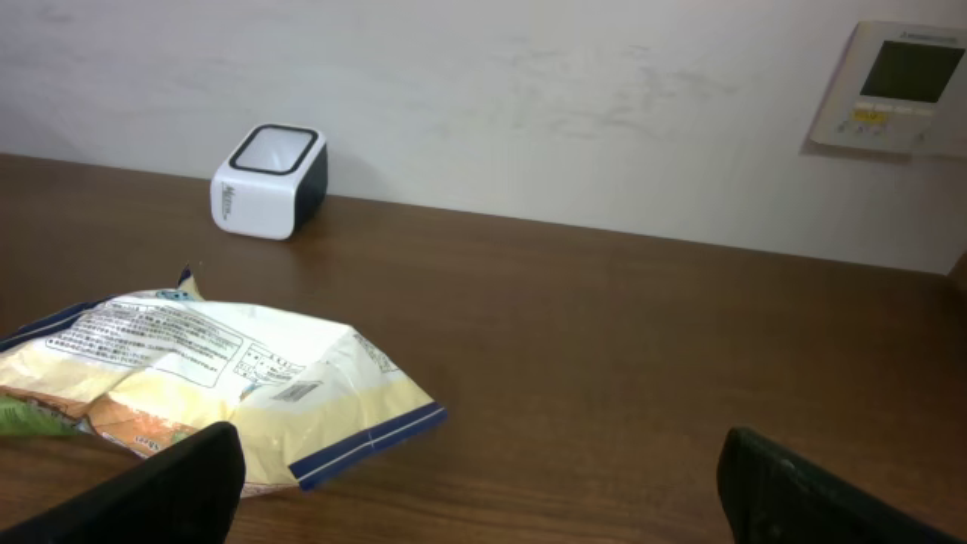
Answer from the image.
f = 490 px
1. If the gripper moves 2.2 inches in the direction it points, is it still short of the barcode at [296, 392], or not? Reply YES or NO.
YES
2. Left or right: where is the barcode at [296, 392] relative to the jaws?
left
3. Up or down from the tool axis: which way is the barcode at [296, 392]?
down
